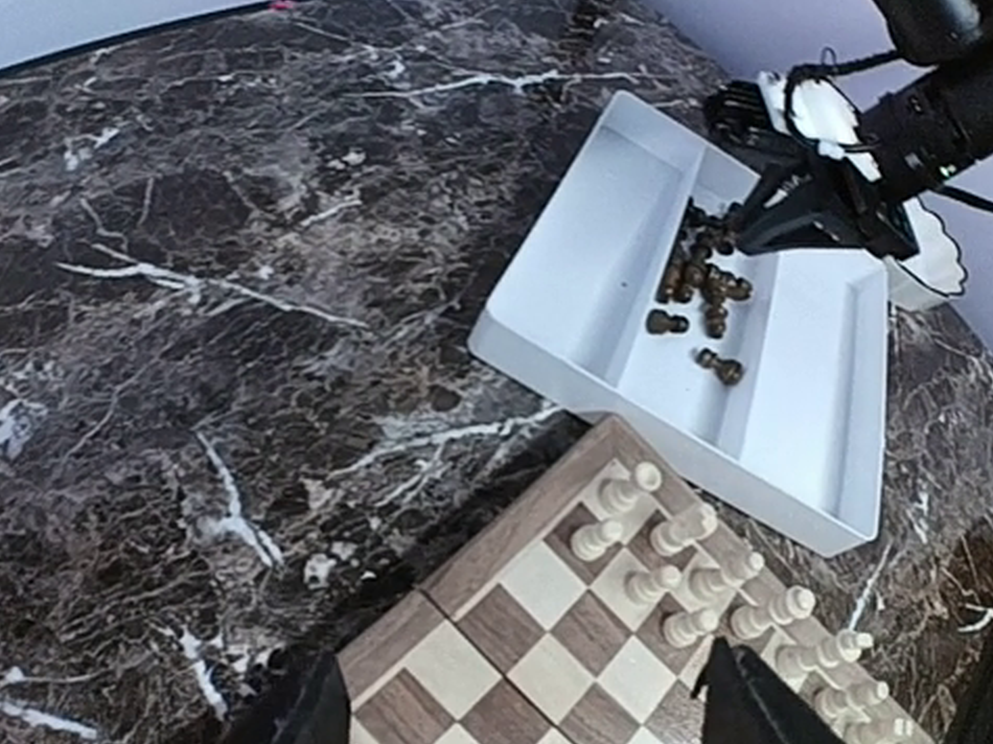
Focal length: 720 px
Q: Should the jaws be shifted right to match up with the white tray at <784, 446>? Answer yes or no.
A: Yes.
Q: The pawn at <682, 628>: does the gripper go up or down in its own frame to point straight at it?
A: To aim directly at the pawn at <682, 628>, the end effector must shift, in its own frame, down.
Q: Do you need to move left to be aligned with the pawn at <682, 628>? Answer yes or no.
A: No.
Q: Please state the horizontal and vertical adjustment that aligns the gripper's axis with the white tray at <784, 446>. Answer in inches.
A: It's 6.7 inches to the right and 6.6 inches down in the gripper's frame.
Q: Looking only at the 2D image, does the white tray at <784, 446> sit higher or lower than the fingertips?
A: In the 2D image, the white tray at <784, 446> appears higher than the fingertips.
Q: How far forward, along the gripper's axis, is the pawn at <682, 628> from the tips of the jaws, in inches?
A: About 5.9 inches, forward only.
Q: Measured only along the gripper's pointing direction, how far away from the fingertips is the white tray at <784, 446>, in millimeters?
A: Something like 294 millimeters.
